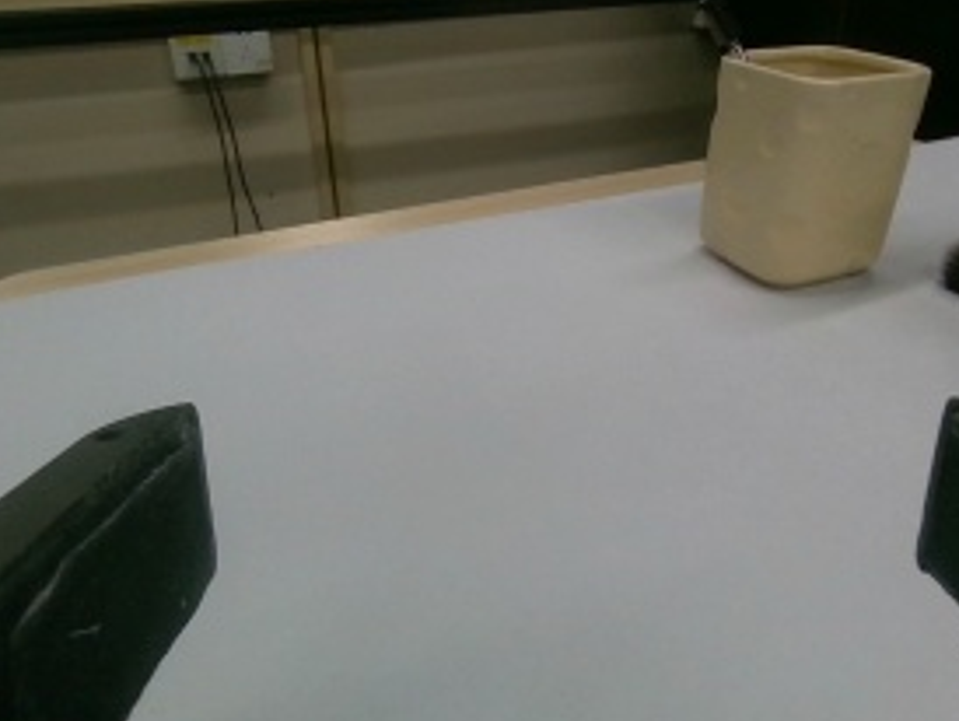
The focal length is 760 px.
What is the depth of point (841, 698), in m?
0.203
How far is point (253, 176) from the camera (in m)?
1.482
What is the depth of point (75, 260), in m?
1.404
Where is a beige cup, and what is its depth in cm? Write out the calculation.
Pixel: (817, 103)
Edges: (708, 151), (902, 180)
Apparent span = √((902 - 708)² + (180 - 151)²) = 196 px
Physical span ≈ 9.8 cm
Distance from the camera = focal length × physical span / apparent span = 760 × 9.8 / 196 = 38.0 cm
